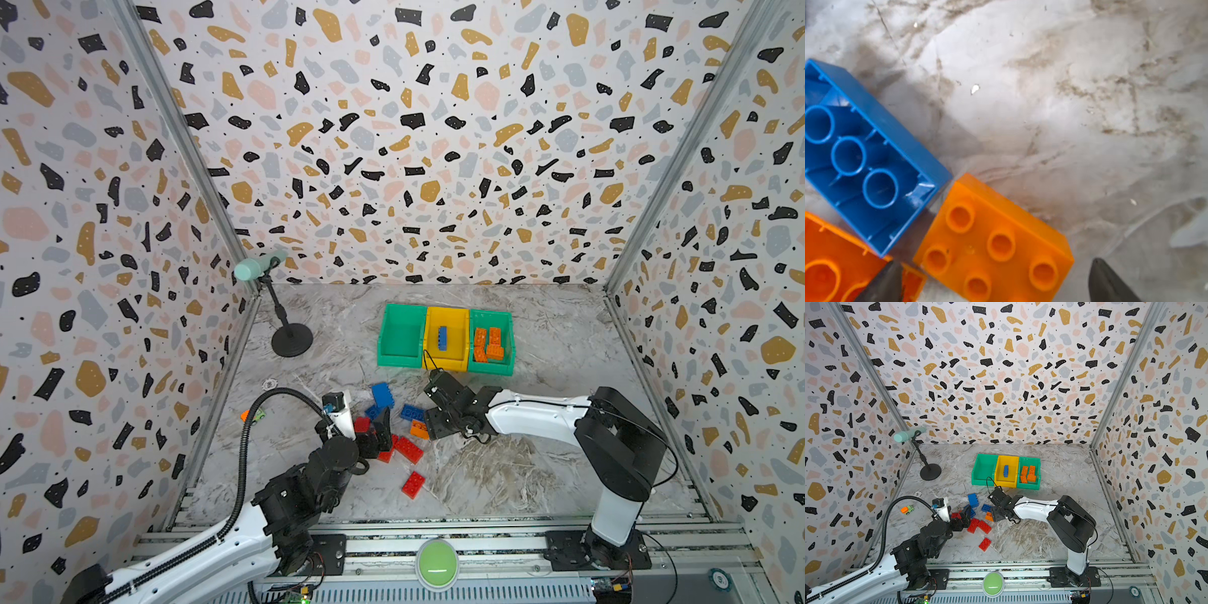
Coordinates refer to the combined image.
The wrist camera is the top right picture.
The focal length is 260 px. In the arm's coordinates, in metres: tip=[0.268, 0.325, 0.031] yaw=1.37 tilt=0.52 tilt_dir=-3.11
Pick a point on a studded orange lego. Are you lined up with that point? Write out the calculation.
Studded orange lego: at (994, 256)
Spot straight below the gripper: (997, 275)
Offset right in the picture ≈ 0.000 m
Offset up in the picture ≈ 0.009 m
Picture right, in the arm's axes = (cos(yaw), sin(yaw)) = (cos(1.37), sin(1.37)) = (0.199, 0.980)
Picture up, in the arm's axes = (-sin(yaw), cos(yaw)) = (-0.980, 0.199)
Move = offset right × picture right + offset up × picture up = 0.000 × (0.199, 0.980) + 0.009 × (-0.980, 0.199) = (-0.009, 0.002) m
New position = tip + move = (0.268, 0.325) + (-0.009, 0.002) = (0.259, 0.327) m
Length of the move = √((-0.009)² + 0.002²) = 0.009 m
Lined up (within 0.02 m)? 0.009 < 0.02, so yes
